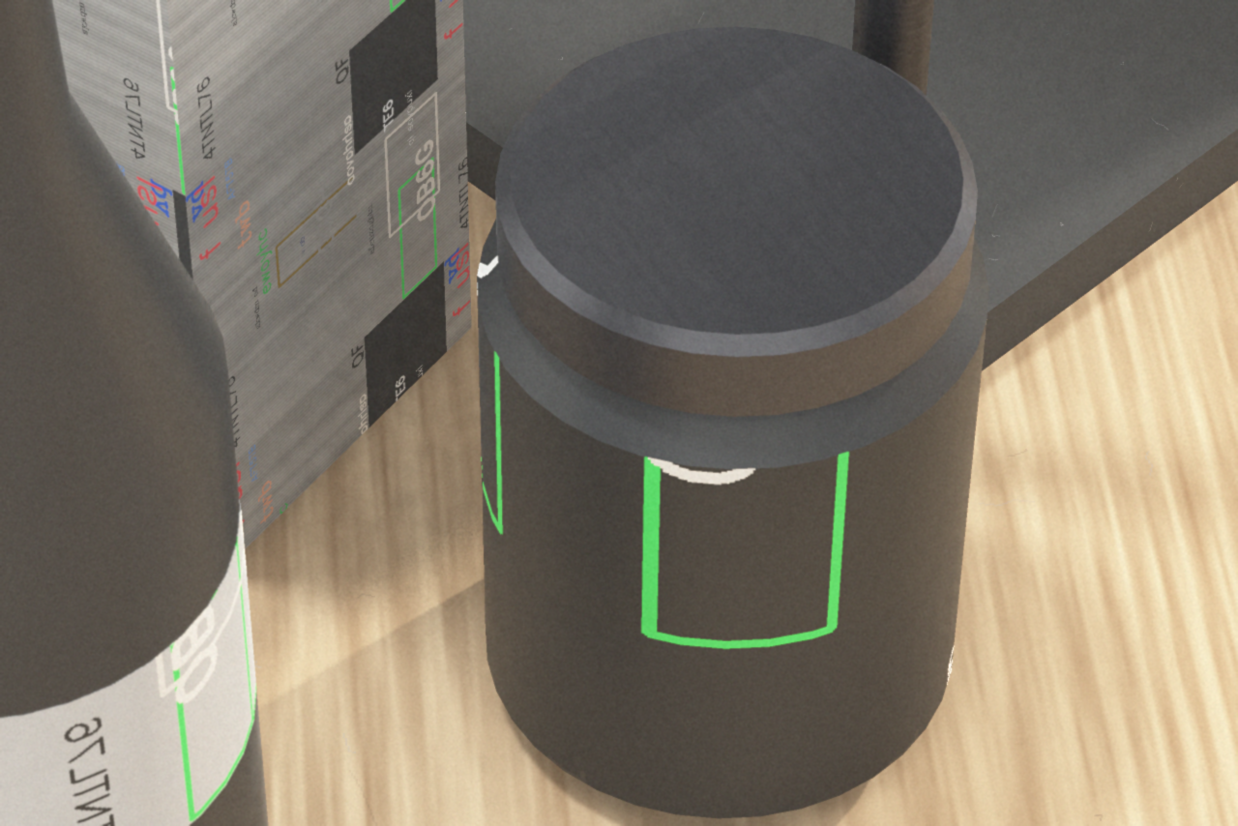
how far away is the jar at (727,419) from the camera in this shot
around 0.53 m
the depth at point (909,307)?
around 0.53 m
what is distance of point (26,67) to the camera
around 0.42 m
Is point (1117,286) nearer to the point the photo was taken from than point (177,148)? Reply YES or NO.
NO
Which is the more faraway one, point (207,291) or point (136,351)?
point (207,291)
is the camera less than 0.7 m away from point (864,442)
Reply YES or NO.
YES
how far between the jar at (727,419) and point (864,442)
around 0.02 m
